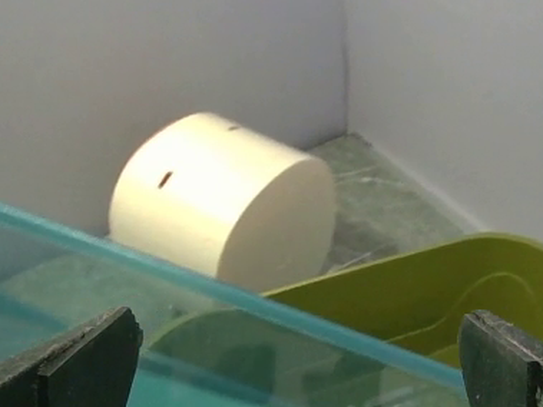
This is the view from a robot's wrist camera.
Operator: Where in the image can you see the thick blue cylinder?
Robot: not in this picture
Operator: Where's the white cylinder near (224, 202) relative to the claw, left or right?
Robot: left
